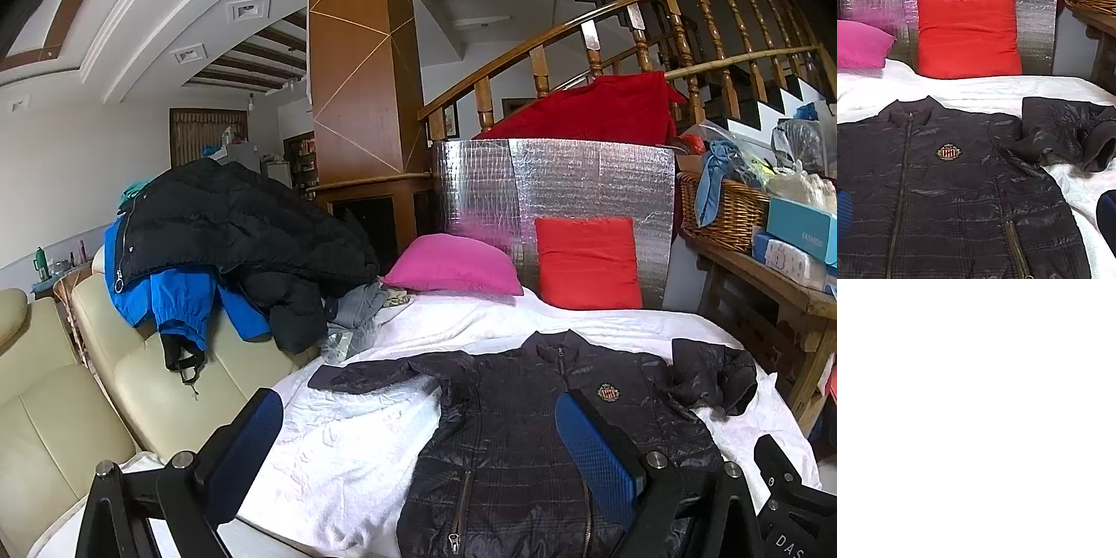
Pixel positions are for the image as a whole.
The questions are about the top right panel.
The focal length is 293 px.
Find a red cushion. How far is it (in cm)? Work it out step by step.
Location: (969, 33)
Opposite edges: (917, 39), (1017, 33)
Size in pixels = √((1017 - 917)² + (39 - 33)²) = 100 px
Real size ≈ 41.0 cm
Depth = focal length × real size / size in pixels = 293 × 41.0 / 100 = 120.1 cm
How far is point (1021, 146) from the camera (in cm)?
54.1
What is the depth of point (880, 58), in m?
0.86
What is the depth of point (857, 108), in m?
0.83
